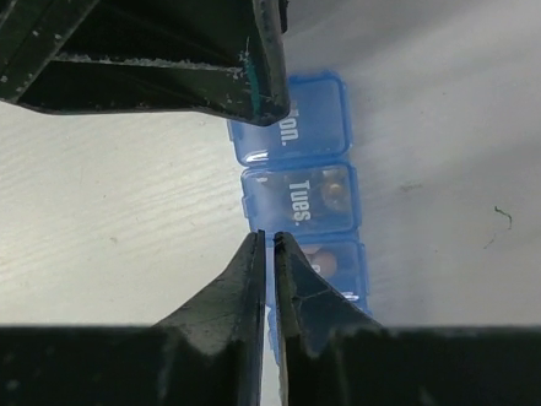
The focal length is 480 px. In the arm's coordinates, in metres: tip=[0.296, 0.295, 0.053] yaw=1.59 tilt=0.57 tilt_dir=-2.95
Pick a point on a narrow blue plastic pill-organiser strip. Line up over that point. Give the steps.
Narrow blue plastic pill-organiser strip: pixel (298, 182)
Where the gripper would land: (276, 217)
Gap right in the image ~ 0.007 m
Gap up in the image ~ 0.014 m
Image right, in the arm's axes = (cos(yaw), sin(yaw)) = (cos(1.59), sin(1.59)) = (-0.019, 1.000)
Image up, in the arm's axes = (-sin(yaw), cos(yaw)) = (-1.000, -0.019)
Move = gap right * image right + gap up * image up = 0.007 * (-0.019, 1.000) + 0.014 * (-1.000, -0.019) = (-0.014, 0.007) m
Target = tip + move = (0.296, 0.295) + (-0.014, 0.007) = (0.282, 0.302) m
Length of the move = sqrt((-0.014)**2 + 0.007**2) = 0.016 m
Lined up already (within 0.02 m)? 0.016 < 0.02, so yes
